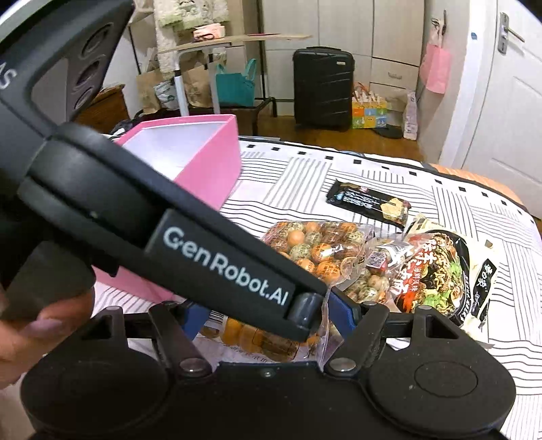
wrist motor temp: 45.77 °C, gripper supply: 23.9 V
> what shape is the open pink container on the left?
It's a box shape with straight sides and corners.
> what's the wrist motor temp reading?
The wrist motor temp is 45.77 °C.
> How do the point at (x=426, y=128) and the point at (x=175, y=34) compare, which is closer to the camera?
the point at (x=175, y=34)
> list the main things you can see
A black gripper, a pink box, several snack packets, a striped tablecloth, a black suitcase, white cabinets, a white door and some bags in the background.
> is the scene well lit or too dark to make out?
It's well lit, and the objects on the table are easy to make out.
